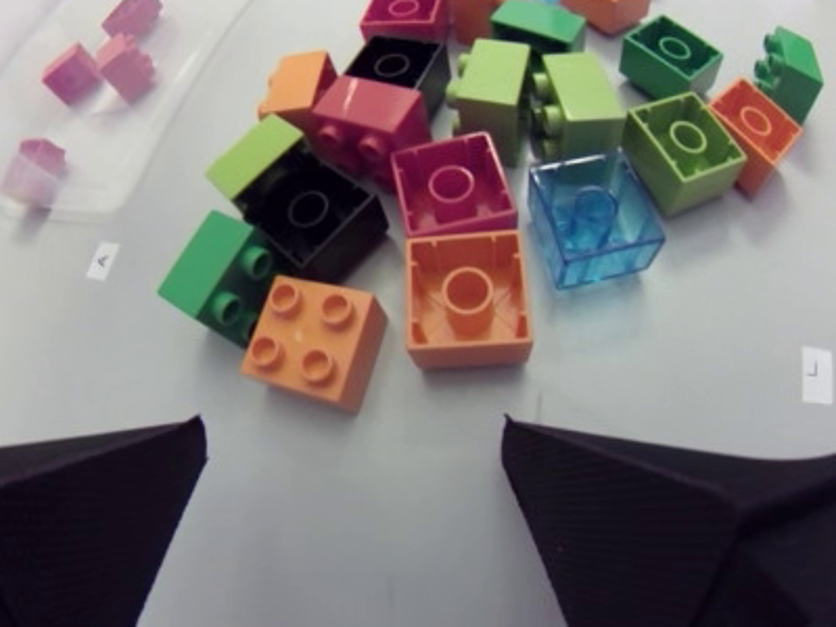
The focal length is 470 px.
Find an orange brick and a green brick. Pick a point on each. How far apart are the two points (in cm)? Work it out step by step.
Orange brick: at (318, 333), depth ~ 12.9 cm
Green brick: at (686, 155), depth ~ 11.5 cm
Offset in the image plane ~ 12.6 cm
Depth offset = 12.9 - 11.5 = 1.4 cm
Total distance = sqrt(offset in the image plane**2 + depth offset**2) = sqrt(12.6**2 + 1.4**2) = 12.7 cm
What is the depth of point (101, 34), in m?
0.155
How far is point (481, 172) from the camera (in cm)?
14.0
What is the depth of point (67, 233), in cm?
21.1
